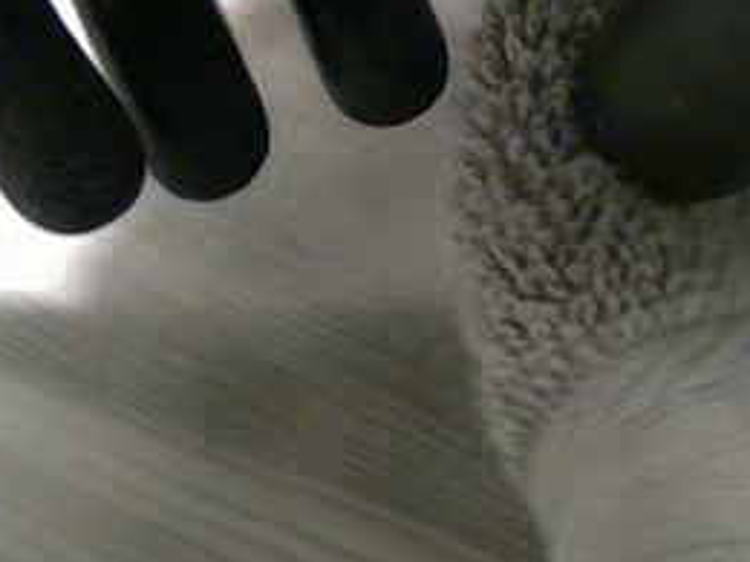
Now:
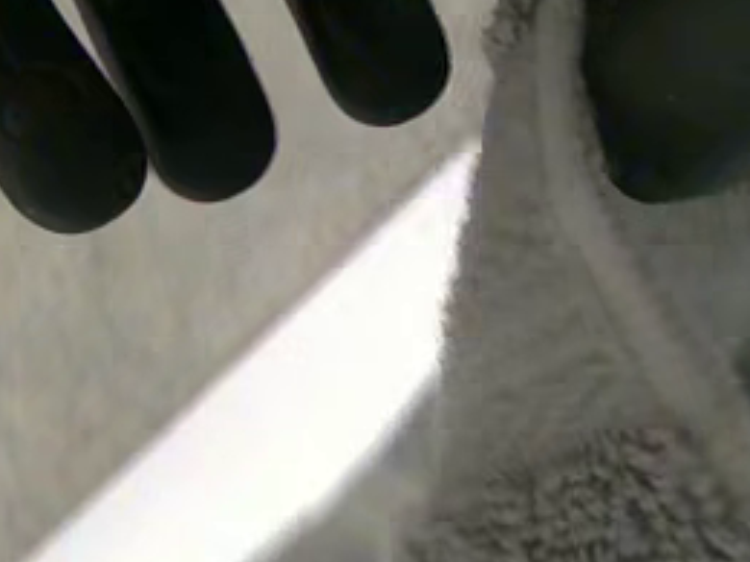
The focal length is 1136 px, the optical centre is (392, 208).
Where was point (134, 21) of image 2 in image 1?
on the gripper
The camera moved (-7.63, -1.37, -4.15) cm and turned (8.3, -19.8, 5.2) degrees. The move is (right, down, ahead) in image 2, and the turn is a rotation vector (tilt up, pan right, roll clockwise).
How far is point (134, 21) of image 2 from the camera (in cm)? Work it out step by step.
In image 1: it moves with the camera, so can't triangulate
Estimated depth ≈ 14.0 cm
